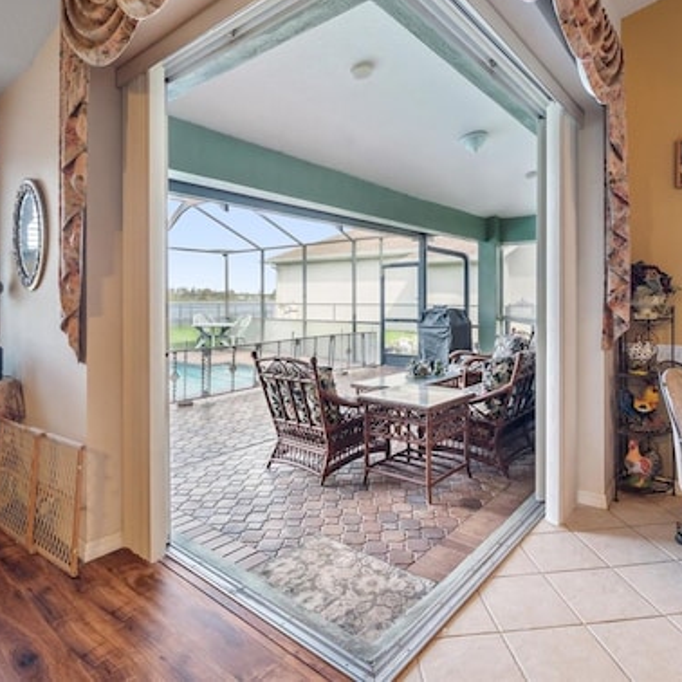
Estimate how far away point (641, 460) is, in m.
2.820
